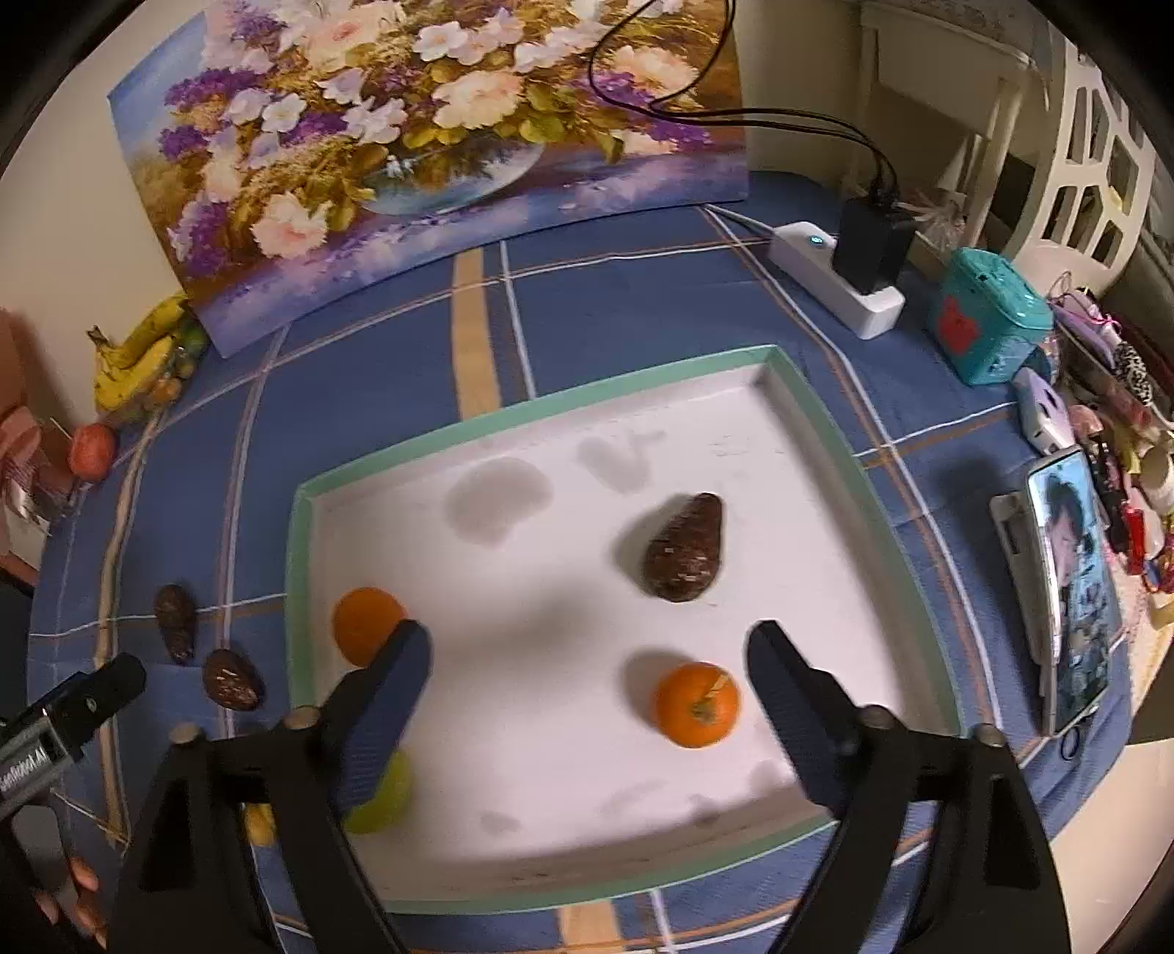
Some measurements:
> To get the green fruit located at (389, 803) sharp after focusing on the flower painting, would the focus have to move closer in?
yes
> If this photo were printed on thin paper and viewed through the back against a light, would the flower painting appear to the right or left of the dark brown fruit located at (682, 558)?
right
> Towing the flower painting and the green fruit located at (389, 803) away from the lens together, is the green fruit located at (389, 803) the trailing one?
yes
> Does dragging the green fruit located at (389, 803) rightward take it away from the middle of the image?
no
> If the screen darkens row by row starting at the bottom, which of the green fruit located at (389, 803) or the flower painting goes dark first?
the green fruit
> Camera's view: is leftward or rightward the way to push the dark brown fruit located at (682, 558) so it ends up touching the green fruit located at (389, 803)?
leftward
